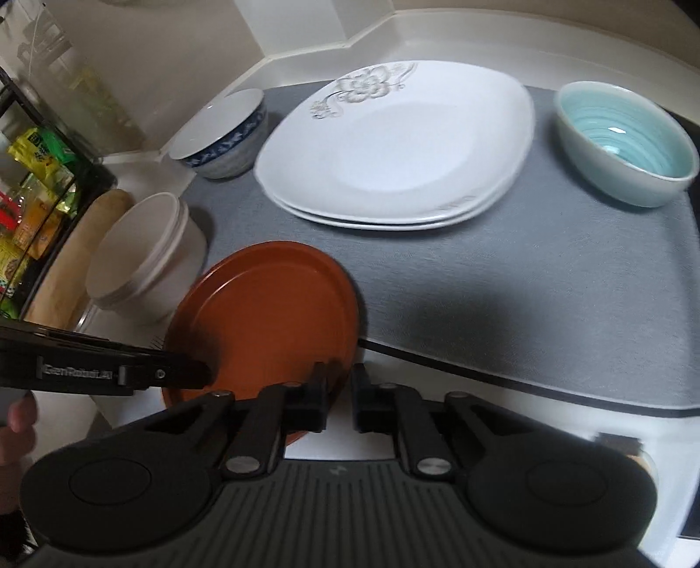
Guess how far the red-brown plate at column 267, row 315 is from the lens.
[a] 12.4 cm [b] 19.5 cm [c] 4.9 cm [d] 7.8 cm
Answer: [b]
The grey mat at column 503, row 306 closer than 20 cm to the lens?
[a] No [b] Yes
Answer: [b]
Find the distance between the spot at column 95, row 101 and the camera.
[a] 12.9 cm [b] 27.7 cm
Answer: [b]
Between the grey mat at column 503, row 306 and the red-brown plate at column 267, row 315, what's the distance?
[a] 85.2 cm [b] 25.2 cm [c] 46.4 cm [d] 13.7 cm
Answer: [d]
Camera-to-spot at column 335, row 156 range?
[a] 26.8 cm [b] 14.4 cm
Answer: [a]
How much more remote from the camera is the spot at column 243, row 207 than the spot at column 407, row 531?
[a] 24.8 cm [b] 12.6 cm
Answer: [a]
